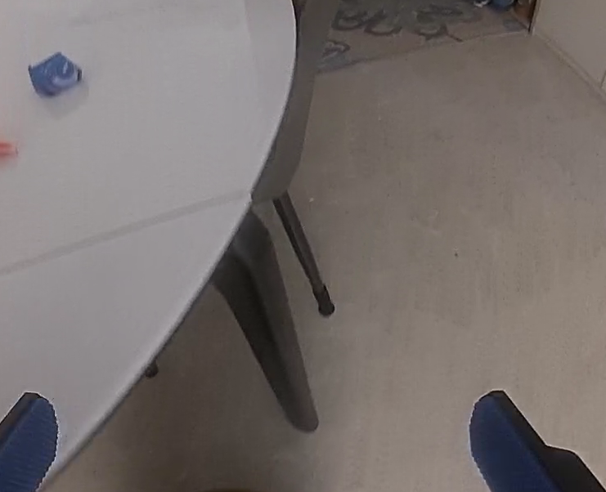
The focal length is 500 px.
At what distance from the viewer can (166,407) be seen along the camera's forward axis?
98.9 centimetres

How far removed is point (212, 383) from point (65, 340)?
0.77 meters

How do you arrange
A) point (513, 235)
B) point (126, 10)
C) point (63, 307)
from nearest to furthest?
point (63, 307) < point (126, 10) < point (513, 235)

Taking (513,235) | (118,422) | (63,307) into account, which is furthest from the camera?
(513,235)

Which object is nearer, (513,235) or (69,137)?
(69,137)

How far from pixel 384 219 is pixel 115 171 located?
0.94 m

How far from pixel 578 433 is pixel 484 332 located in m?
0.32

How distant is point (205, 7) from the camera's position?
0.49 meters

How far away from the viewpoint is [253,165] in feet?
1.17

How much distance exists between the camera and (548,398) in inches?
38.03

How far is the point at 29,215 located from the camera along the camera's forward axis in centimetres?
34.1

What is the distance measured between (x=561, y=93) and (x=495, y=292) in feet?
2.85

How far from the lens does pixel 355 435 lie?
951mm

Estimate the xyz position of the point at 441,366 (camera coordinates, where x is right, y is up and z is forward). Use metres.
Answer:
(0.296, -0.253, 1.024)

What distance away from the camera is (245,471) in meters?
0.92

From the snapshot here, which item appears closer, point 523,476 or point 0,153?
point 523,476

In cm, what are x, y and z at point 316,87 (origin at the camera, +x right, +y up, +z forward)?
(4.9, 49.9, 154.1)

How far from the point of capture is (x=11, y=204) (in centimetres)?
34.9

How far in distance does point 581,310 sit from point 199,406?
90.6 centimetres

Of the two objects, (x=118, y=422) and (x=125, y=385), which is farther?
(x=118, y=422)

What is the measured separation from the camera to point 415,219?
1.24 metres

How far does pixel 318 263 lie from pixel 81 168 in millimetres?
843

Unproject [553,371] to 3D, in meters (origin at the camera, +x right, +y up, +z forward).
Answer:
(0.560, -0.273, 0.999)
